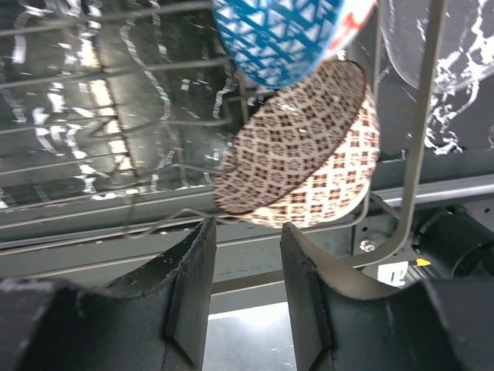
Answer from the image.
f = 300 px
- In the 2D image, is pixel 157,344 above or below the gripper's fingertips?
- In the 2D image, pixel 157,344 is below the gripper's fingertips.
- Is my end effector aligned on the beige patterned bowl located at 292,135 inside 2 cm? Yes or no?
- no
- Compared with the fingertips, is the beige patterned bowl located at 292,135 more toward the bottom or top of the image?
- The beige patterned bowl located at 292,135 is nearer the top of the image than the fingertips.
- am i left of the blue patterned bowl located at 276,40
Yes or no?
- yes
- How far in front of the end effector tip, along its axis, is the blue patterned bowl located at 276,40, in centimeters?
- 11.4 cm in the pointing direction.
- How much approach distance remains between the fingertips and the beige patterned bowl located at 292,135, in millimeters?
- About 102 mm along the axis.
